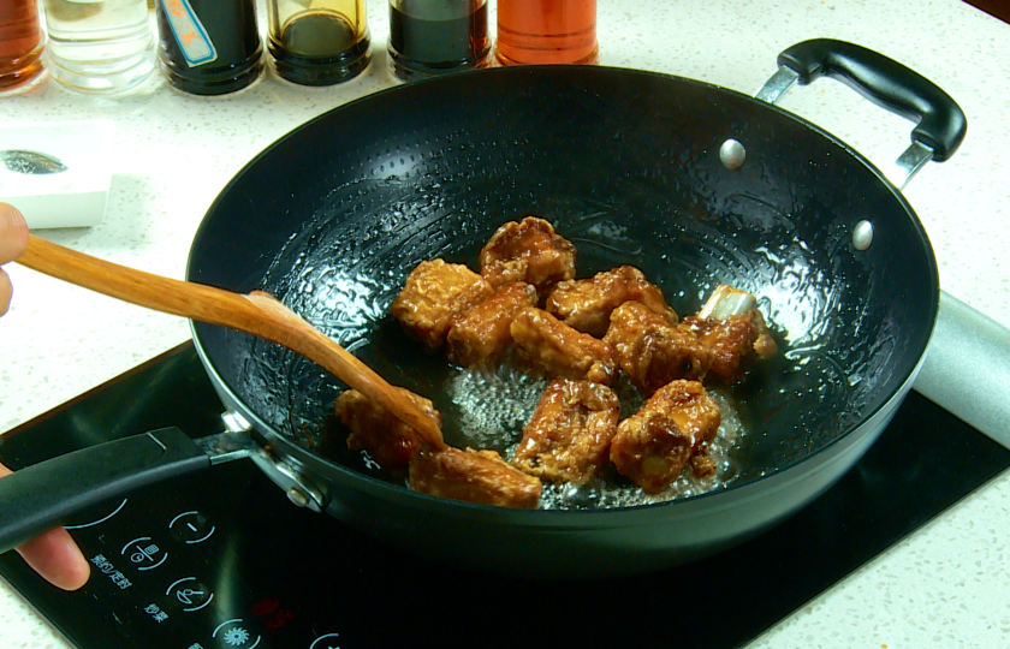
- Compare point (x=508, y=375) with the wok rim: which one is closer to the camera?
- the wok rim
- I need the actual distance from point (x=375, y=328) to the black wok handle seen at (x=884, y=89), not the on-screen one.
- 26.8 centimetres
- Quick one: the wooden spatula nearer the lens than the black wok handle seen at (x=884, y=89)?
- yes
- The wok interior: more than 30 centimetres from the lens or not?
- yes
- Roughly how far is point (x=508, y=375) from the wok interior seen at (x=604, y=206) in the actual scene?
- I'd say 12.5 centimetres.
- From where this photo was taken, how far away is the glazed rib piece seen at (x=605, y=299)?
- Maybe 71.8 centimetres.
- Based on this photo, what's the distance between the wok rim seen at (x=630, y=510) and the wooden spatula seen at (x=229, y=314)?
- Looks like 16.6 centimetres.
